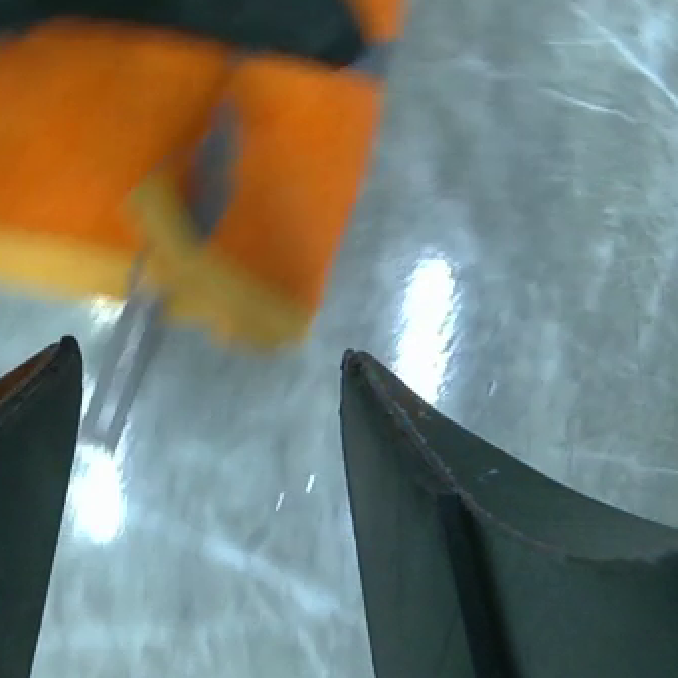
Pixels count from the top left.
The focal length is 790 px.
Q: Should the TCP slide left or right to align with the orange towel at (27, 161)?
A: left
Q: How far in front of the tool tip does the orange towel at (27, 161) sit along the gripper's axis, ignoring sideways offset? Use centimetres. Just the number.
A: 8.1
